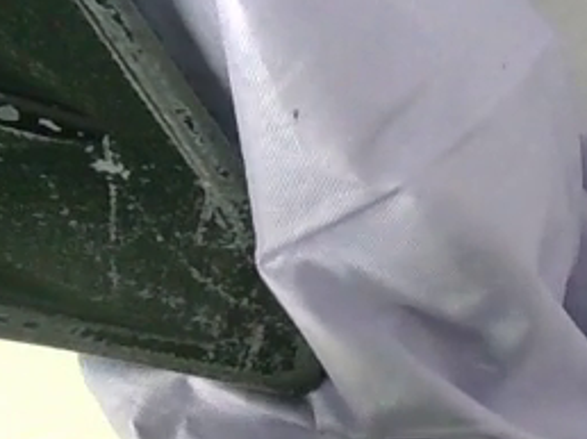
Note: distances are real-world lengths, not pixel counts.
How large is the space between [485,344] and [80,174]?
0.048 metres

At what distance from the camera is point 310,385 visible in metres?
0.094

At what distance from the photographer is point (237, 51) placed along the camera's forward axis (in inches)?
3.62

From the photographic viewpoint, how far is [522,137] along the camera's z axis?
96 millimetres

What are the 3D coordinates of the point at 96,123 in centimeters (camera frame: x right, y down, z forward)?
(-2.2, -1.0, 10.1)

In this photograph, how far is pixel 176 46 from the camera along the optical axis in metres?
0.103

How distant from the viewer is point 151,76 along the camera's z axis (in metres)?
0.100

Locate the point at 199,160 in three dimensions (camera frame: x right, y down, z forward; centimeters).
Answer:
(-1.0, -0.6, 9.7)

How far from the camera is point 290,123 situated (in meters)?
0.089

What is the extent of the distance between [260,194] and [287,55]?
0.014 meters

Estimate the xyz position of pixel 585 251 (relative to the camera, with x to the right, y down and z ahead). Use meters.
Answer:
(0.039, 0.004, 0.117)

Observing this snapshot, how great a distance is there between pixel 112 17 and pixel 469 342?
5.3cm

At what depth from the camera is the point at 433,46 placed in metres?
0.095

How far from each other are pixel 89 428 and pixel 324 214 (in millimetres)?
149

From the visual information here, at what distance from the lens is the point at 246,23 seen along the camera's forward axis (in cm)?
9.1

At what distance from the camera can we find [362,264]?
0.282 ft

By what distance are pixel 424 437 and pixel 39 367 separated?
163 millimetres

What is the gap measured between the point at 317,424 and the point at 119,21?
5.0cm
